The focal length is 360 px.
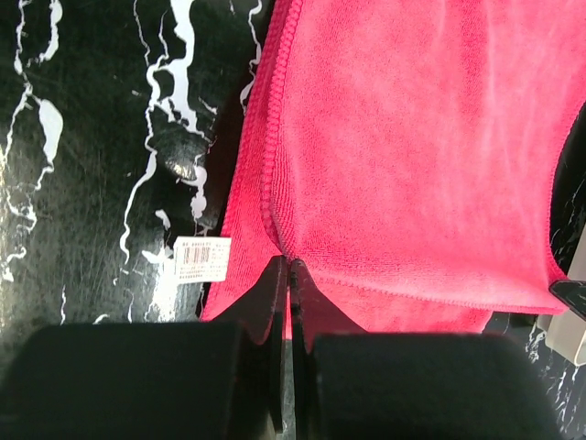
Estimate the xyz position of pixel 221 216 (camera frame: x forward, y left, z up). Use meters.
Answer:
(0.204, 0.042, 0.004)

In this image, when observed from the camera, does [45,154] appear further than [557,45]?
No

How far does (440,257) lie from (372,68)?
0.125 m

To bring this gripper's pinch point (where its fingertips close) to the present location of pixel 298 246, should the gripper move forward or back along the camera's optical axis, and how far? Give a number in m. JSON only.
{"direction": "forward", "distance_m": 0.021}

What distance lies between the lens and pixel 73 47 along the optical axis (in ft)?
0.501

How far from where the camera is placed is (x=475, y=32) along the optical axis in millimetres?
228

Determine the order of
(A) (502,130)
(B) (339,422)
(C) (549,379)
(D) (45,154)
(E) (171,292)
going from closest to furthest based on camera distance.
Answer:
(B) (339,422) < (D) (45,154) < (E) (171,292) < (A) (502,130) < (C) (549,379)

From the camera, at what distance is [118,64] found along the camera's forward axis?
0.162 m

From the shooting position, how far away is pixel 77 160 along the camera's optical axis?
0.540 ft

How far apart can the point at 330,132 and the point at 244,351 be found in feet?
0.561

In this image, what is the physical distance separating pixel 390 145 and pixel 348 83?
1.80 inches

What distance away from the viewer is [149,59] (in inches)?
6.57

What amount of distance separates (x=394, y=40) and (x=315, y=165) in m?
0.089

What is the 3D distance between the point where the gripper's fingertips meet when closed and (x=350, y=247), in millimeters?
54

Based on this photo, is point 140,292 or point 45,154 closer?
point 45,154

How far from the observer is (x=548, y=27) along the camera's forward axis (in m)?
0.258

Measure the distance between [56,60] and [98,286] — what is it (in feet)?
0.351

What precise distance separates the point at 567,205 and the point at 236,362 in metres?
0.448

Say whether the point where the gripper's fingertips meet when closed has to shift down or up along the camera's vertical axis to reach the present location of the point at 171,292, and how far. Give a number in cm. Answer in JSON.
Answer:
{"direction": "down", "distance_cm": 2.0}

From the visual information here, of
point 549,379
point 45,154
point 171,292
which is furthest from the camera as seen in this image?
point 549,379

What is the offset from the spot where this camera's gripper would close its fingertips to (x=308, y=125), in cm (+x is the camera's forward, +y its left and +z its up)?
(4.0, -0.9, 7.1)

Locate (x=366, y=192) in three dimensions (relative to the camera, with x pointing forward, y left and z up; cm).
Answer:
(20.8, -4.2, 1.8)

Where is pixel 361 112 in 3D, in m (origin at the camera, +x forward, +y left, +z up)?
(0.205, -0.038, 0.064)

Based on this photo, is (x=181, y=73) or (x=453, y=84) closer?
(x=181, y=73)

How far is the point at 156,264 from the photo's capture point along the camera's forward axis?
0.194 m

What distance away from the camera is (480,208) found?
260 millimetres

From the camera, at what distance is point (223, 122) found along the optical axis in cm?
19.0
